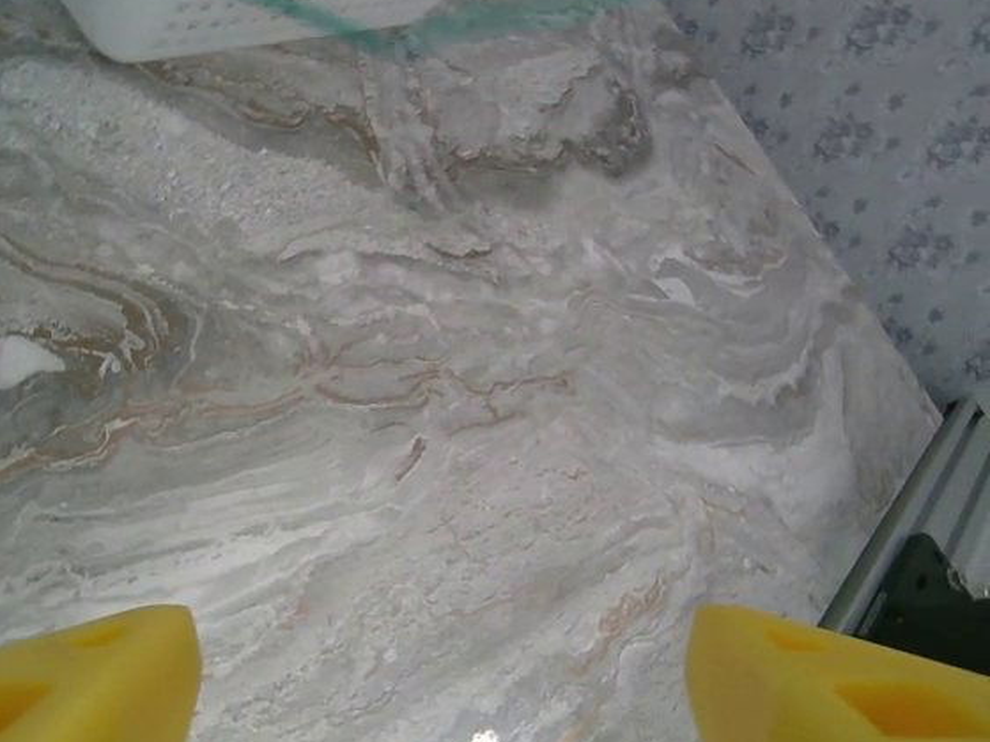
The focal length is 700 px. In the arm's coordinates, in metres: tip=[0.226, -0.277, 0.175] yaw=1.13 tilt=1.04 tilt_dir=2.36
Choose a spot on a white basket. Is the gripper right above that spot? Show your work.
White basket: pixel (142, 11)
Where the gripper would land: (188, 709)
Gap right in the image ≈ -0.067 m
Gap up in the image ≈ 0.231 m
Image right, in the arm's axes = (cos(yaw), sin(yaw)) = (cos(1.13), sin(1.13)) = (0.427, 0.904)
Image up, in the arm's axes = (-sin(yaw), cos(yaw)) = (-0.904, 0.427)
Move = gap right * image right + gap up * image up = -0.067 * (0.427, 0.904) + 0.231 * (-0.904, 0.427) = (-0.237, 0.038) m
New position = tip + move = (0.226, -0.277) + (-0.237, 0.038) = (-0.011, -0.239) m
Length of the move = sqrt((-0.237)^2 + 0.038^2) = 0.240 m
Lined up (within 0.02 m)? 0.240 >= 0.02, so no
